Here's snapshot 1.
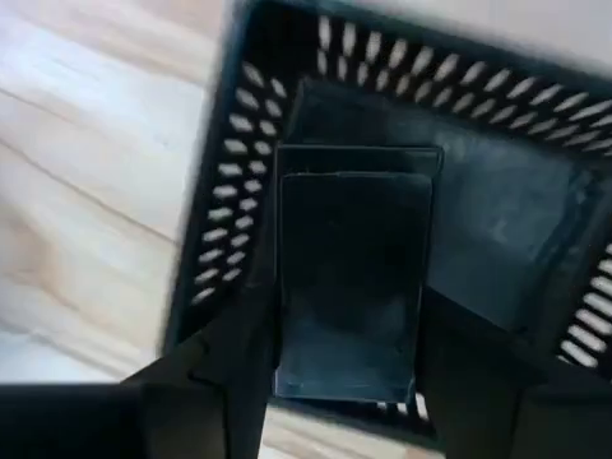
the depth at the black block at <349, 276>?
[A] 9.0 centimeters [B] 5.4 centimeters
A
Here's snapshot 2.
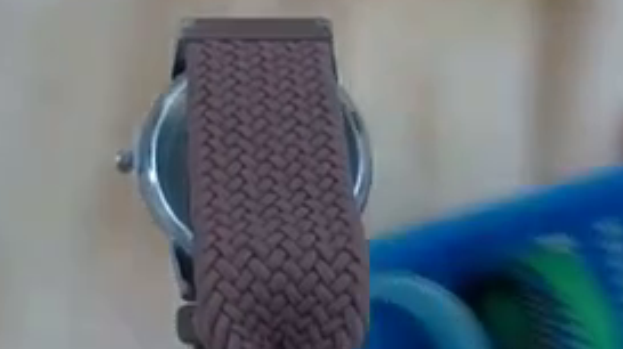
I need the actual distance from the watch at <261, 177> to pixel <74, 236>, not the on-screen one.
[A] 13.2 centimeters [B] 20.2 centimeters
A
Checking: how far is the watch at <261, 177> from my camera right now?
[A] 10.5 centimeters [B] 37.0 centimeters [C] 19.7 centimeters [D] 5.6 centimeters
A
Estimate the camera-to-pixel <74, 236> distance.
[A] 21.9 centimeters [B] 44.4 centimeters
A
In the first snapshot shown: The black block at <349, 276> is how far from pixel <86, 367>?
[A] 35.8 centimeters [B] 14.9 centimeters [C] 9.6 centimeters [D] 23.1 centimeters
B
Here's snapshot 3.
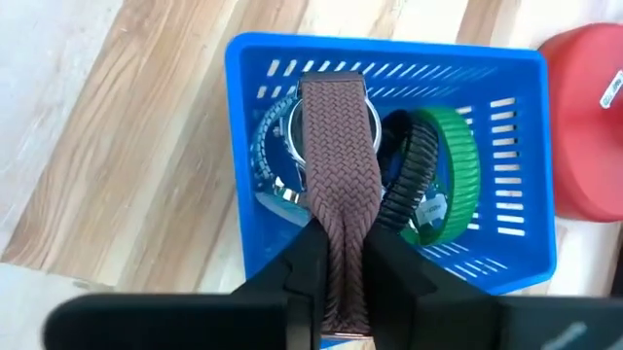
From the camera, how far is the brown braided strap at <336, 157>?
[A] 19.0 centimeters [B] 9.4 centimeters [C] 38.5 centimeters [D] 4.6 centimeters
B
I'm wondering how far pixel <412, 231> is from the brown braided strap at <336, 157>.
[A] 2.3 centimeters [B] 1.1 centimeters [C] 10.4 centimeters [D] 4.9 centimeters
C
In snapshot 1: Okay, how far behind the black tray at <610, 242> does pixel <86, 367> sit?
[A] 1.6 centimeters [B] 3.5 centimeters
B
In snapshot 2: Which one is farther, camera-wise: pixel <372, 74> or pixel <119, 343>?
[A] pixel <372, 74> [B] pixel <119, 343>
A
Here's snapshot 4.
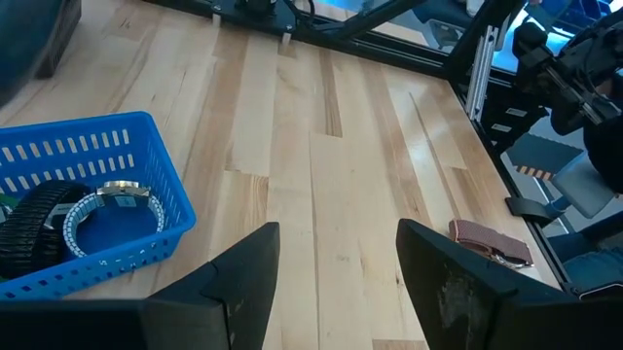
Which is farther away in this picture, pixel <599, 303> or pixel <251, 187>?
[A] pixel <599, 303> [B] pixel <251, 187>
B
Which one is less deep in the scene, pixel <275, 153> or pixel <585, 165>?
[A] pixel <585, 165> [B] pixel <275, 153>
B
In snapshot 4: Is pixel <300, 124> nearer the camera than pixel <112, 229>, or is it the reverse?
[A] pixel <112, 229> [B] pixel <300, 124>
A
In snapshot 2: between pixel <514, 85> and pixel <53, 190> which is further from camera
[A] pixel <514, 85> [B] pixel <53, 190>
A
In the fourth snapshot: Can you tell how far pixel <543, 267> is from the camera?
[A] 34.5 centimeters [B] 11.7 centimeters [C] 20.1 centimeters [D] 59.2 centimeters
A
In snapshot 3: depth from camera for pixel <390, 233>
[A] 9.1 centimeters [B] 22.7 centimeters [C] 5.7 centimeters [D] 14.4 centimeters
A
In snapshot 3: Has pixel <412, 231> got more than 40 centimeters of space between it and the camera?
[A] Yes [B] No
B
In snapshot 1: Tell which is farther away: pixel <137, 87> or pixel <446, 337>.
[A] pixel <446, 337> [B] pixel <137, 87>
B
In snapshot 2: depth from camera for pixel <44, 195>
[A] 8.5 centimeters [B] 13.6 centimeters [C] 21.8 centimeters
C
